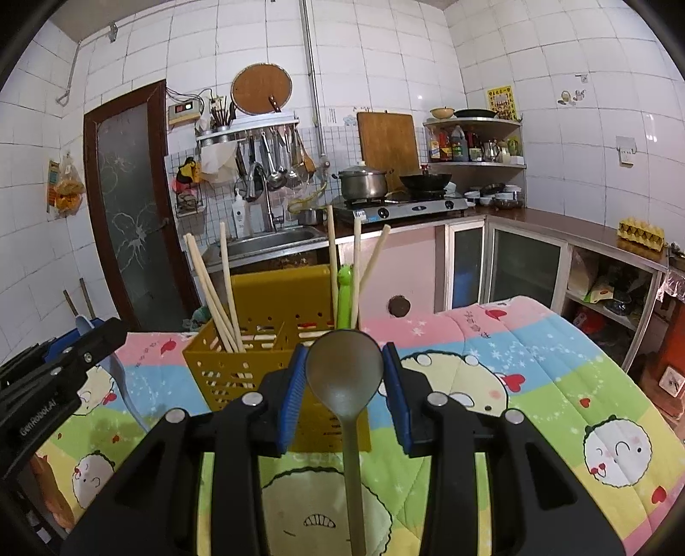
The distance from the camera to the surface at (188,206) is 115.9 centimetres.
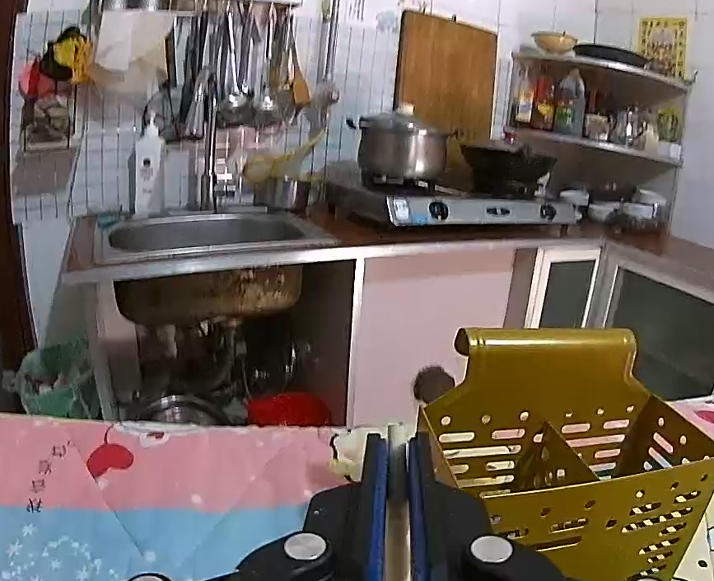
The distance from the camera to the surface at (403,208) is 120.5 centimetres.
